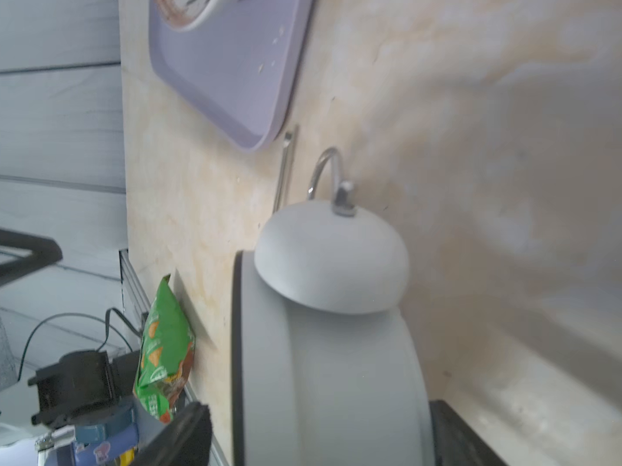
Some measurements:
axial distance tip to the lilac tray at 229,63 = 7.9 in
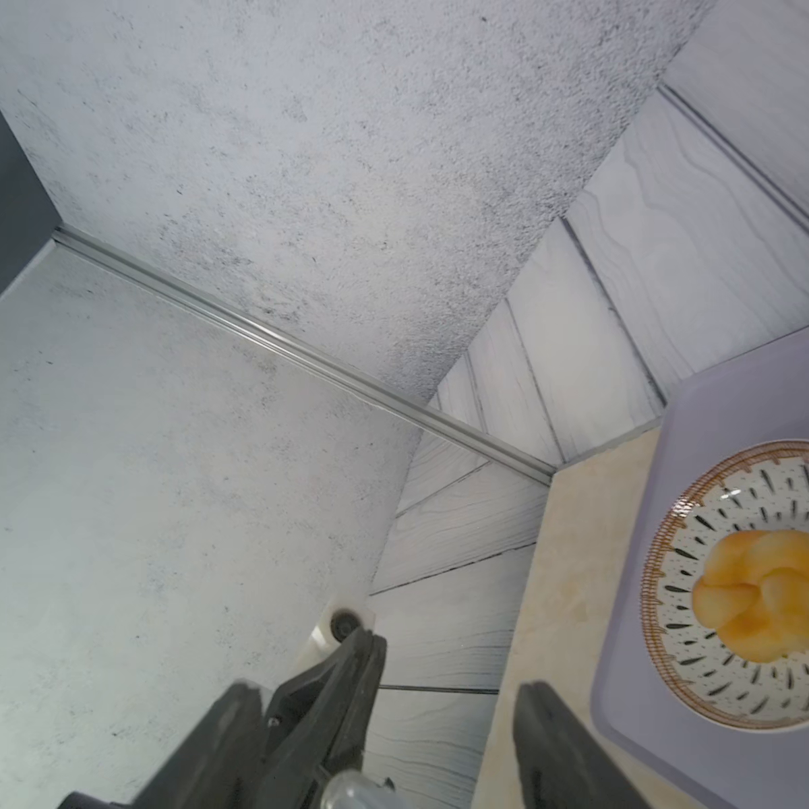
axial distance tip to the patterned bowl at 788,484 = 9.0 in
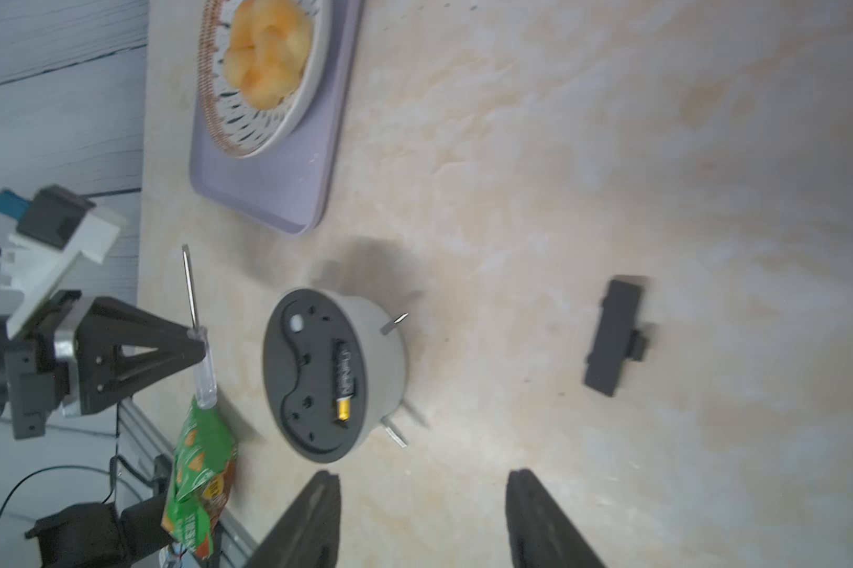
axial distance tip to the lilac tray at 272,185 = 11.8 in
